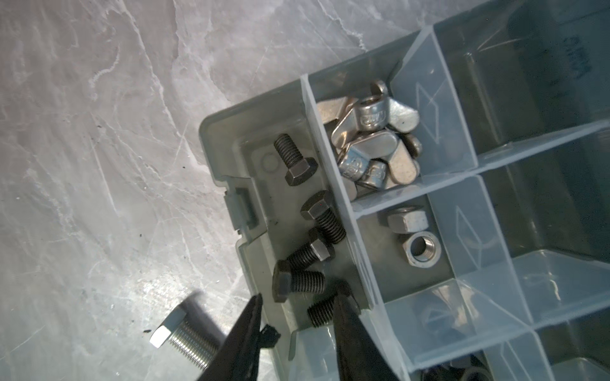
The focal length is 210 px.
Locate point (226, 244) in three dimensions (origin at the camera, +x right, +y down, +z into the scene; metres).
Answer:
(-0.057, 0.044, 0.169)

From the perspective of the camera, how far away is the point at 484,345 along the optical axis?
0.100 m

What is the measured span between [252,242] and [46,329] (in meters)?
0.204

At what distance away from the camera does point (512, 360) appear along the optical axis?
12.2cm

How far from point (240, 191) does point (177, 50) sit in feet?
0.433

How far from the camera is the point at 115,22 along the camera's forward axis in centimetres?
18.0

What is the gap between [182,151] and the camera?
0.569 feet

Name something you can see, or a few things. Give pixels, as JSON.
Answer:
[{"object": "grey organizer box", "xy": [224, 132]}]

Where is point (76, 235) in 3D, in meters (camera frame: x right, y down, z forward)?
(-0.185, 0.040, 0.178)

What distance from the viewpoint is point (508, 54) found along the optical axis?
135mm

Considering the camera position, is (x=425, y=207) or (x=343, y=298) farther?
(x=425, y=207)

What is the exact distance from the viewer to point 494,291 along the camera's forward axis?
11.4 cm

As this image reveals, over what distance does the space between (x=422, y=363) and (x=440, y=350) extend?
0.011 m

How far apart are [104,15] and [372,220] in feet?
0.894

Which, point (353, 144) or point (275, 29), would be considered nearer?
point (353, 144)

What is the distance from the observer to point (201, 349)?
0.156 meters

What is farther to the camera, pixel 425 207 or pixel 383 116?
pixel 425 207

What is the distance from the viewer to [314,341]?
0.143 metres
